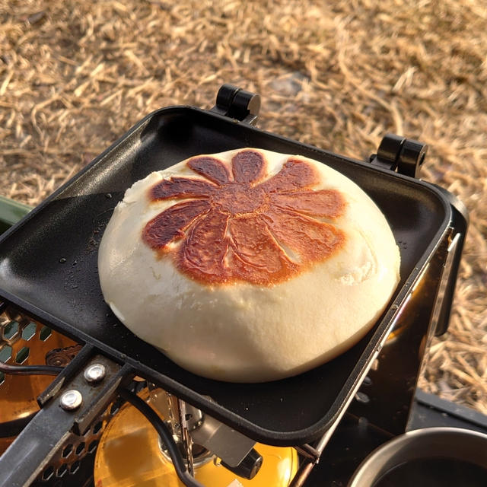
Estimate depth: the white bun dough. -> about 32.6 cm
Can you measure the white bun dough located at [240, 302] to the point at [223, 368]? -> about 2.6 cm
Tell me how far it is between the point at [335, 386] and the point at [109, 380]. -> about 8.7 cm
How far is the point at [192, 347] from where the picture was taken? -> about 32.9 cm
How far off is the point at [109, 380] from whoever took this picture? -> about 31.0 cm
From the camera, how far is the point at [335, 386]? -> about 33.3 cm
Tell me how far into the scene the point at [223, 368] sits, measured from the camera. -> about 32.8 cm
